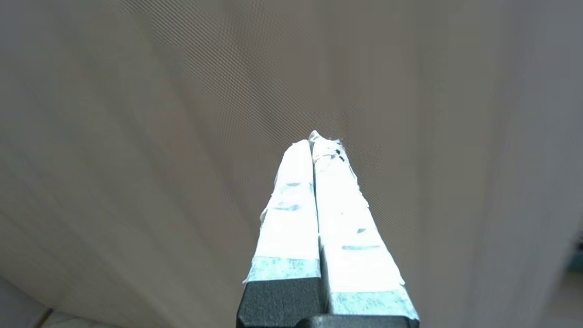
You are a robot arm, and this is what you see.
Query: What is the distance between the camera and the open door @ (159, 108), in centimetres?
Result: 31.8 cm.
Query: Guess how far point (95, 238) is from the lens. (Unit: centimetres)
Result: 57.0 cm.
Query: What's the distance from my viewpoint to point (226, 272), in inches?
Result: 20.4 in.
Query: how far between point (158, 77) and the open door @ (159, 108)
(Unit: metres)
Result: 0.036 m.
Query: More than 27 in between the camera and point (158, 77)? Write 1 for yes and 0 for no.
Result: 0
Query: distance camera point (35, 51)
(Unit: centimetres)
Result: 31.3 cm.
